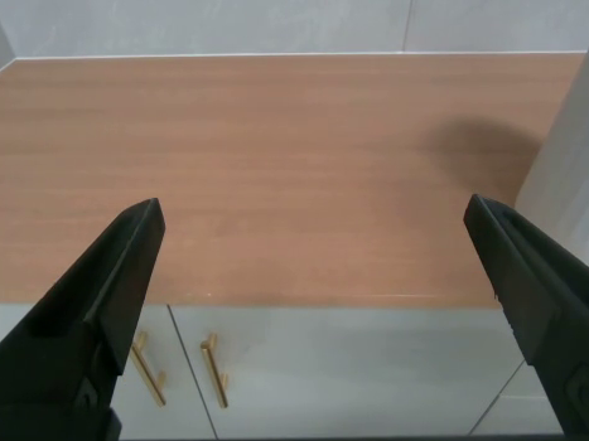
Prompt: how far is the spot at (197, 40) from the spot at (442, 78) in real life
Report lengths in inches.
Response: approx 17.9 in

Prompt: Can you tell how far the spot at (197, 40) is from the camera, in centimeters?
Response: Close to 76.5 cm.

